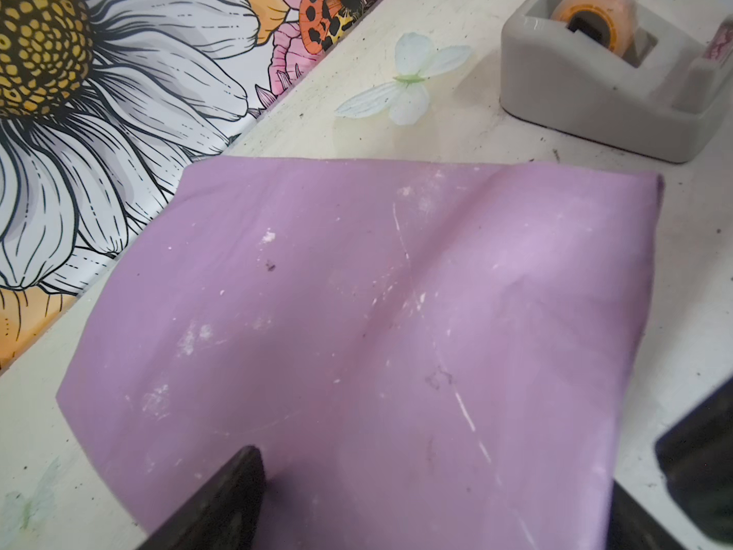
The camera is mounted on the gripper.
- Gust hitting the tape dispenser on its outward-facing side: would it move right or left in the photo?
= left
- Which way, left or right, should the robot turn its wrist to bring the tape dispenser to the middle of the picture?
= right
